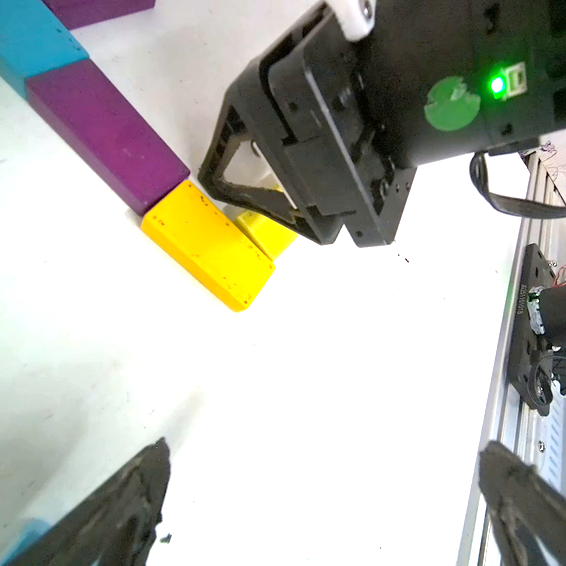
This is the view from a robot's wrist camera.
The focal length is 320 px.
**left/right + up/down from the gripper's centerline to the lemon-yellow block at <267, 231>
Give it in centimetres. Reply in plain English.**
Relative to where the gripper currently aims, the lemon-yellow block at <267, 231> lies 3.1 cm to the left and 3.2 cm up.

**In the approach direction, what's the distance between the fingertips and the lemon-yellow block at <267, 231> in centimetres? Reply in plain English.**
The approach depth from the fingertips to the lemon-yellow block at <267, 231> is about 10.3 cm.

